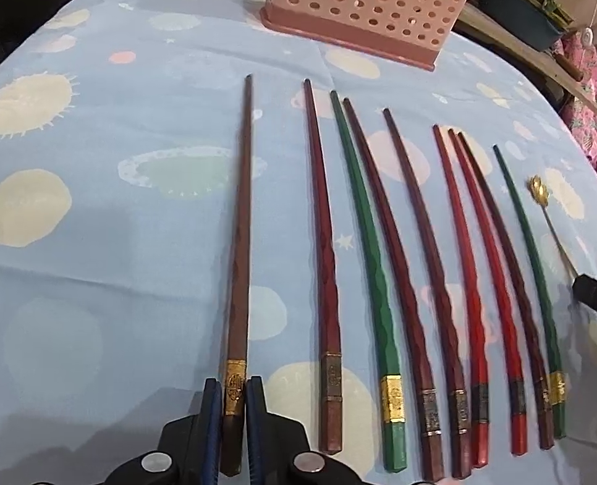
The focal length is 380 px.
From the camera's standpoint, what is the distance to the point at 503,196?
10.33 inches

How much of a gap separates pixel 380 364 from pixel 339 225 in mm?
71

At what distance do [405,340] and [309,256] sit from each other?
2.30 inches

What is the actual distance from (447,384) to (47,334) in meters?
0.173

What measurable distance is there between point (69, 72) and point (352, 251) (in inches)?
8.68

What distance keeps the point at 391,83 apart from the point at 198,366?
28.2 centimetres

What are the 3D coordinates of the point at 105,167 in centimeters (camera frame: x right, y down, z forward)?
(-9.4, -4.0, 17.1)

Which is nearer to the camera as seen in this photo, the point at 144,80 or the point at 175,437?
the point at 175,437

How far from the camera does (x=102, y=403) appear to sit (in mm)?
112

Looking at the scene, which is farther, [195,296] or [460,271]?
[460,271]

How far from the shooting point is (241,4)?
34.0 centimetres

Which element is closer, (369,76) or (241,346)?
(241,346)

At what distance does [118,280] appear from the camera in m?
0.140

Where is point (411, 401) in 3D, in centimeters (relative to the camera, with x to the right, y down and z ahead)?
(5.1, 6.6, 14.8)

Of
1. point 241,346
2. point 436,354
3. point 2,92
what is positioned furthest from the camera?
point 2,92

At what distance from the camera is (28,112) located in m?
0.180

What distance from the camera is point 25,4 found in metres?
0.373

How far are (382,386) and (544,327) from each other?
135mm

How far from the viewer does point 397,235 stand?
19.6 cm

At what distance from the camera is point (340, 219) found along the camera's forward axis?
7.63 inches

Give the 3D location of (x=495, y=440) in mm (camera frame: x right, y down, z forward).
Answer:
(101, 90, 149)

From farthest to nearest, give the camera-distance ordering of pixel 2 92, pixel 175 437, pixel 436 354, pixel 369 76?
pixel 369 76 > pixel 2 92 > pixel 436 354 > pixel 175 437

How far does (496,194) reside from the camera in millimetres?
259
